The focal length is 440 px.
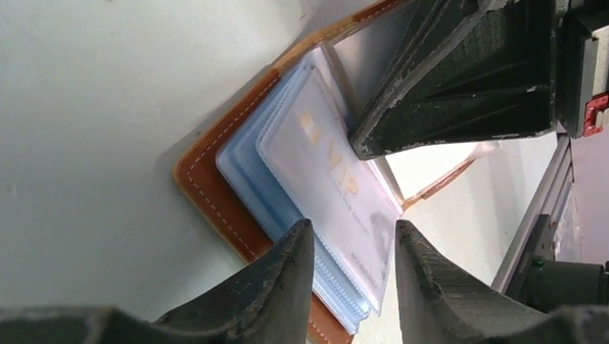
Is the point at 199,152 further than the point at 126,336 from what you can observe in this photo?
Yes

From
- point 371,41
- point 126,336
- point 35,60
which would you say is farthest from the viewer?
point 371,41

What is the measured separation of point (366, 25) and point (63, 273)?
0.436 feet

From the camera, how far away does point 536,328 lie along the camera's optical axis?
36mm

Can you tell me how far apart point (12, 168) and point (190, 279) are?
5.4cm

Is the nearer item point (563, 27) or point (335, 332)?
point (563, 27)

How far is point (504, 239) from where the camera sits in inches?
14.26

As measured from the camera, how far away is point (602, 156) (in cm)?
58.9

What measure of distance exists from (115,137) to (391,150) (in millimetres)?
108

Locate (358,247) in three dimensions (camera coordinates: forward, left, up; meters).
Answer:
(0.176, -0.022, -0.031)

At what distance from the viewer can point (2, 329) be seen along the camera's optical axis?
0.036 metres

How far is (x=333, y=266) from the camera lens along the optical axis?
165 mm

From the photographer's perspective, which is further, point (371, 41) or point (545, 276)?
point (545, 276)

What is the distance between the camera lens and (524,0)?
0.135 m

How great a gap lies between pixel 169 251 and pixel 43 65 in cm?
5.6

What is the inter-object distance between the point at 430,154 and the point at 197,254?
0.407ft

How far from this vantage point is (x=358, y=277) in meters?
0.171

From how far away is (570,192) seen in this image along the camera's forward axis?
22.89 inches

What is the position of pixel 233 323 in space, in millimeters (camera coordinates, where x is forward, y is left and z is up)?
(69, 11, -23)

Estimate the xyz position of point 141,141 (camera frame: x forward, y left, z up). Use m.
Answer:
(0.126, 0.044, 0.008)

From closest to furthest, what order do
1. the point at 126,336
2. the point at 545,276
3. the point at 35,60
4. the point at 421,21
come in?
1. the point at 126,336
2. the point at 35,60
3. the point at 421,21
4. the point at 545,276

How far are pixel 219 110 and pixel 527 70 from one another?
4.33 inches

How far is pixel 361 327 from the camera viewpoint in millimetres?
201
